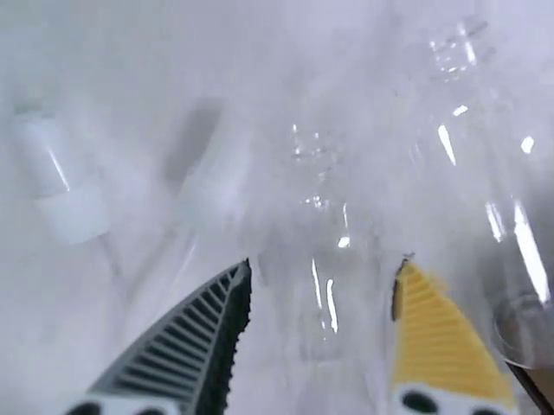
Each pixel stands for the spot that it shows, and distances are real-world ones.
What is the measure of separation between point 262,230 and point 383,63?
66mm

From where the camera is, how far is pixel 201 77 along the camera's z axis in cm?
11.9

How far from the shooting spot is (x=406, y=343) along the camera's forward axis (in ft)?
0.302

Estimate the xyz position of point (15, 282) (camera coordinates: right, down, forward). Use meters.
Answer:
(-0.097, 0.030, 0.152)

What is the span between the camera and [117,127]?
12.6 cm

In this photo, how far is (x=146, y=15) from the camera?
0.112 m

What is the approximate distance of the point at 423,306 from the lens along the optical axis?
0.103 meters

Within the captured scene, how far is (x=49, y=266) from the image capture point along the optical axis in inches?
5.85

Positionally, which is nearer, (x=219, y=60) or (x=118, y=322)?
(x=219, y=60)

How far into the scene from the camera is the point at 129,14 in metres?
0.112

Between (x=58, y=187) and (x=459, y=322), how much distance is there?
0.128 meters

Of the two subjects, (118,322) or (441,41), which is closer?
(441,41)

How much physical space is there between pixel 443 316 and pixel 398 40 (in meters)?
0.077

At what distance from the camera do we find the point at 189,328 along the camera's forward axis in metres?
0.097

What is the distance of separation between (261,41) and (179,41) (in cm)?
2.4

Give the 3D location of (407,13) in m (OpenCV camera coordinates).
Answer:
(0.039, -0.054, 0.111)

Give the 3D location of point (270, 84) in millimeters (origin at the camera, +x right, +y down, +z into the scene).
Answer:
(1, -36, 119)

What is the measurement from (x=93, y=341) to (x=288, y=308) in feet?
0.276

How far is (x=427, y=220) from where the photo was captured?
136 mm

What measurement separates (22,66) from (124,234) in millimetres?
61
